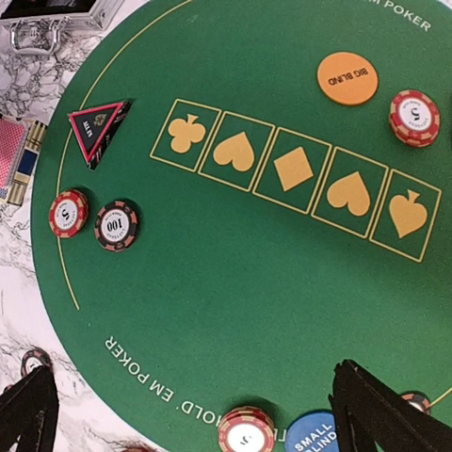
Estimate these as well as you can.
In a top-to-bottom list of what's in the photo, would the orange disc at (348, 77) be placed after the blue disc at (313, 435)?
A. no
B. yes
A
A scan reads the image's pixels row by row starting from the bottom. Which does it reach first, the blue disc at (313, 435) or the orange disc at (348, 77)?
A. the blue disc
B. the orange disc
A
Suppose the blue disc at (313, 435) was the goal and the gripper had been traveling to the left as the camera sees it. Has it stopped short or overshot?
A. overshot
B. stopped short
A
